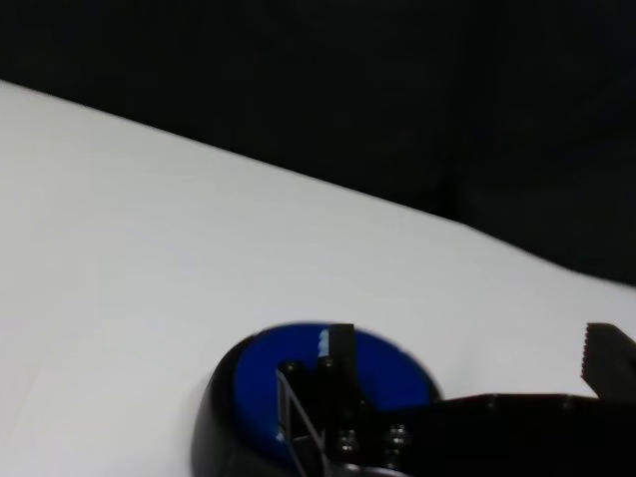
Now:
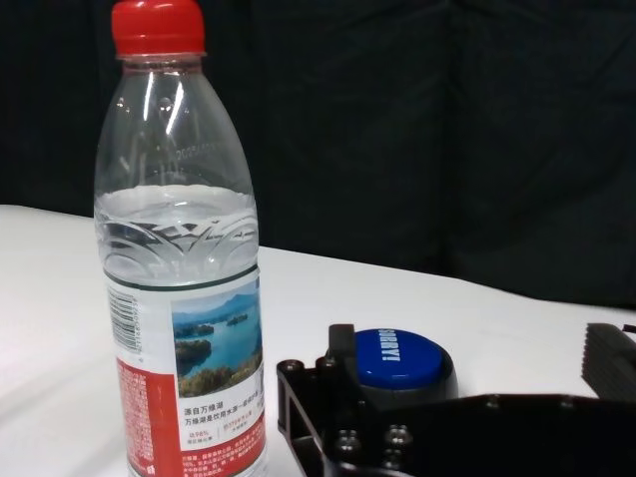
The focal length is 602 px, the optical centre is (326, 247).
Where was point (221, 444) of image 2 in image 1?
out of view
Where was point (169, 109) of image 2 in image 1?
out of view
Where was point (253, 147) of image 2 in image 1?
out of view
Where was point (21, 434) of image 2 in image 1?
out of view
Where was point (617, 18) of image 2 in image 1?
out of view
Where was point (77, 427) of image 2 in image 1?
out of view
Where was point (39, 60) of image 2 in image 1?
out of view
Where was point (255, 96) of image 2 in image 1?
out of view
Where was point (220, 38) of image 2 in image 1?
out of view
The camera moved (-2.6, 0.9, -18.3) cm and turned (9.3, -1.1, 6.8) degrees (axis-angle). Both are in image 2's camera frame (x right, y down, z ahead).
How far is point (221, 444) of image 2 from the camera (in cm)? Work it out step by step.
Match in image 1: out of view, so can't triangulate
Depth ≈ 24.9 cm
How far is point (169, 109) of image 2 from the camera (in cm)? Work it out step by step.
Match in image 1: out of view, so can't triangulate
Depth ≈ 21.6 cm
